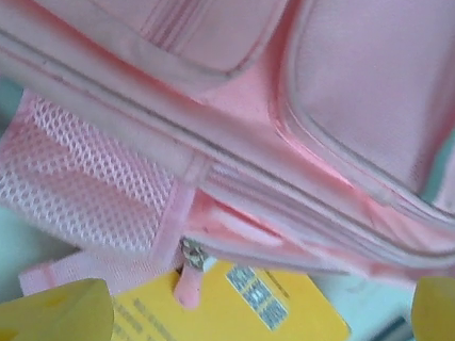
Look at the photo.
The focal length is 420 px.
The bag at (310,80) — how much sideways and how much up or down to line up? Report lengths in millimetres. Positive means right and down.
22, -17
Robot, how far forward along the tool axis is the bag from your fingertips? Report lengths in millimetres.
108
